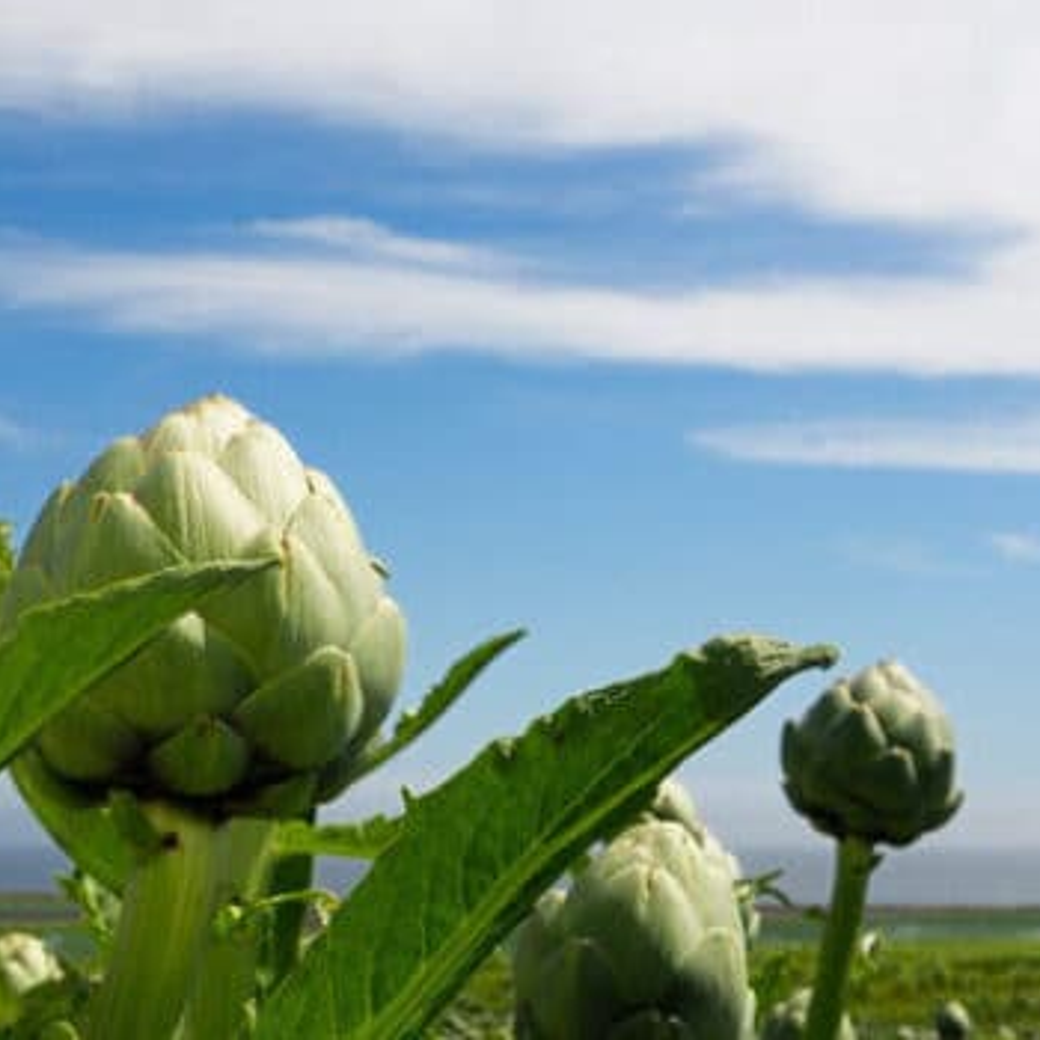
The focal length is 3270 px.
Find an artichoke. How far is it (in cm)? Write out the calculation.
Position in the image: (239, 649)
Opposite edges: (161, 420), (274, 812)
Size in pixels = √((274 - 161)² + (812 - 420)²) = 408 px
Real size ≈ 11.1 cm
Depth = focal length · real size / size in pixels = 3270 · 11.1 / 408 = 89.0 cm
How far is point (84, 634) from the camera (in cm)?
79.6
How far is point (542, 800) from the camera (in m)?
0.853
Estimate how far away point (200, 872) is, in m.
0.926
